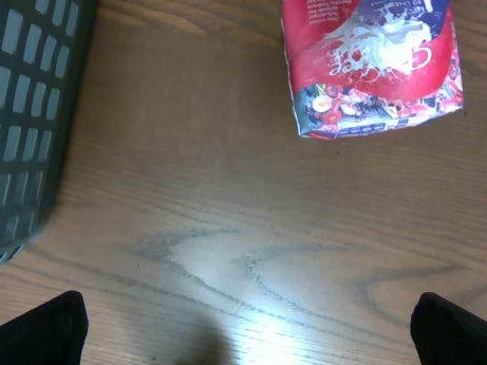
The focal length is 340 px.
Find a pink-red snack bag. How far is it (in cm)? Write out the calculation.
Location: (374, 57)
Endpoints: (290, 71), (458, 52)
Size in pixels = √((458 − 290)² + (71 − 52)²) = 169 px
Actual size ≈ 13.3 cm
Depth = focal length × actual size / size in pixels = 340 × 13.3 / 169 = 26.8 cm
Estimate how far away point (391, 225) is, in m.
0.33
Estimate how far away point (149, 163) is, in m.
0.34
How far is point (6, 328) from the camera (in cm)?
7.2
